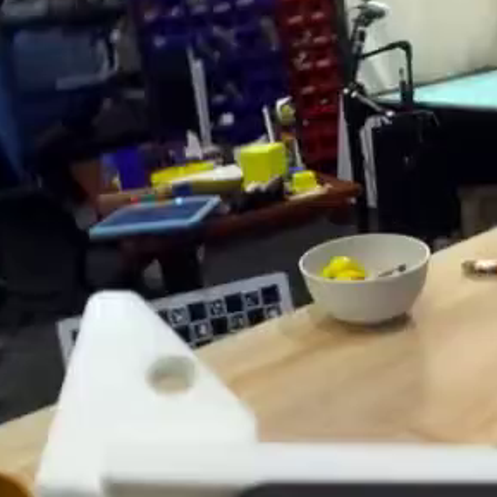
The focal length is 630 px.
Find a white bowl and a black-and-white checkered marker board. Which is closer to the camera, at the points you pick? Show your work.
White bowl: at (367, 301), depth ~ 67.7 cm
Black-and-white checkered marker board: at (207, 315), depth ~ 171.4 cm
Comparison: 67.7 < 171.4
Closer: white bowl
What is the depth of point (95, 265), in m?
2.525
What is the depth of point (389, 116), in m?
2.356
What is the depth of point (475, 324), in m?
0.692
